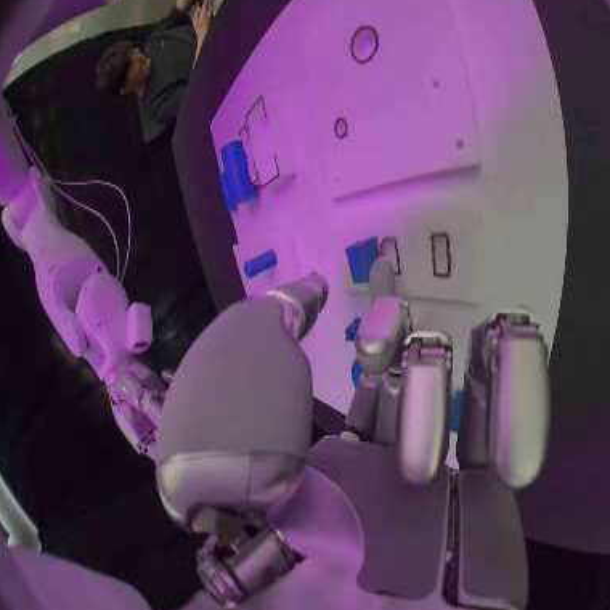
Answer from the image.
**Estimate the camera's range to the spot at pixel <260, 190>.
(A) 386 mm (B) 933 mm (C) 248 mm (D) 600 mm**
C

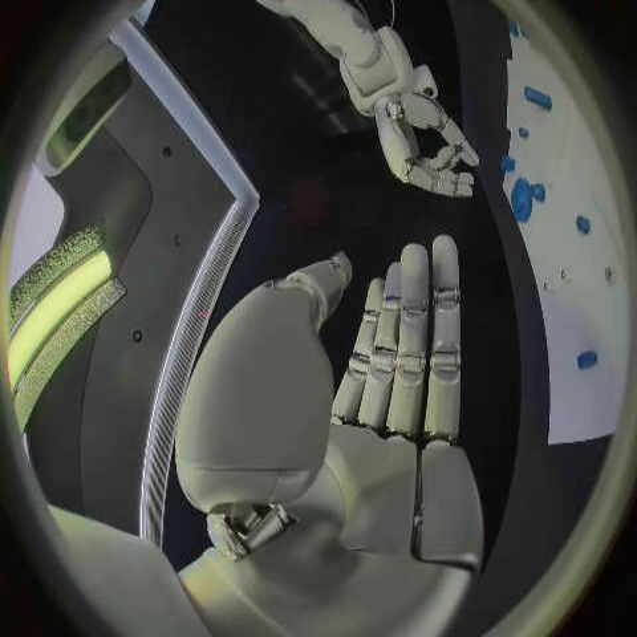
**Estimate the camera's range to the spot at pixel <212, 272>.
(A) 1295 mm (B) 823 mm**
A

